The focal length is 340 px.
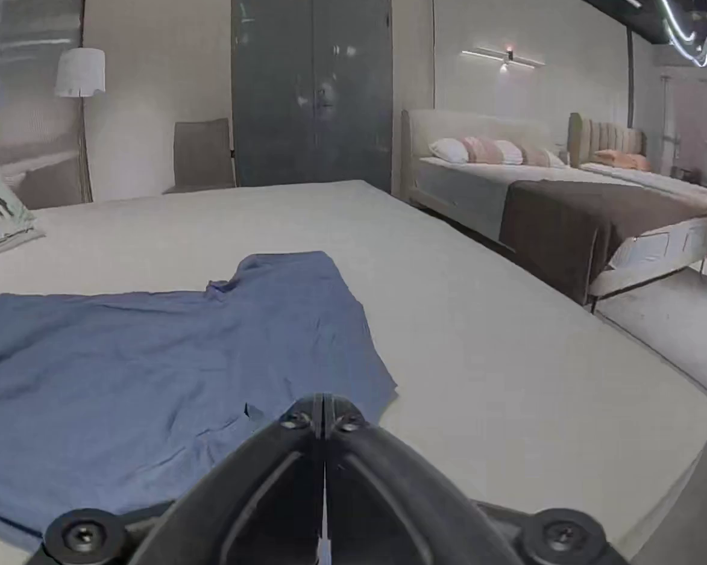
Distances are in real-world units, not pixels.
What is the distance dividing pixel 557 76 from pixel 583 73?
0.543 meters

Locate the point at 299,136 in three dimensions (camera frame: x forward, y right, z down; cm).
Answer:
(277.1, -46.6, -126.9)

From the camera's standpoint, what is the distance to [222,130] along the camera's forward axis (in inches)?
76.19

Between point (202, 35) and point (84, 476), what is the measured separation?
3115 millimetres

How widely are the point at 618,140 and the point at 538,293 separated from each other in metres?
5.060

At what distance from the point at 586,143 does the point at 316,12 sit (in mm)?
3499

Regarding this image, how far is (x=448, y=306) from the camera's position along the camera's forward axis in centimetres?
48.3

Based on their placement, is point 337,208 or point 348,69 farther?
point 348,69

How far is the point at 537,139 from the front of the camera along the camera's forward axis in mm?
3122

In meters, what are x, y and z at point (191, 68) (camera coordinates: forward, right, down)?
(2.241, -1.333, -1.749)

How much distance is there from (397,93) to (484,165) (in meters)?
1.100

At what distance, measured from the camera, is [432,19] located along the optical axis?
101.10 inches

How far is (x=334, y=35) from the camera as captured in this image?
8.068 feet

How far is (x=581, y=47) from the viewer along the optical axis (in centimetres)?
302.5

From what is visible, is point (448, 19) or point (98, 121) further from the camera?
point (448, 19)

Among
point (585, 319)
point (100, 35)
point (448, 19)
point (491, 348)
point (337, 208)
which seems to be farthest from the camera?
point (448, 19)

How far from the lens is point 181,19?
6.641 feet

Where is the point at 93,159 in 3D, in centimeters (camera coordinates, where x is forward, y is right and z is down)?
(223.2, -222.1, -101.0)

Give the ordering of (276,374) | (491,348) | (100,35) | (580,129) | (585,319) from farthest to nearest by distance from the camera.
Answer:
1. (580,129)
2. (100,35)
3. (585,319)
4. (491,348)
5. (276,374)

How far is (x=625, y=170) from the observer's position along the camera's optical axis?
3.130 m

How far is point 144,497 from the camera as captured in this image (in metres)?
0.188

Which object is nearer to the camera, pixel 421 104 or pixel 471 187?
pixel 471 187

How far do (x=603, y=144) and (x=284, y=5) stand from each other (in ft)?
13.793
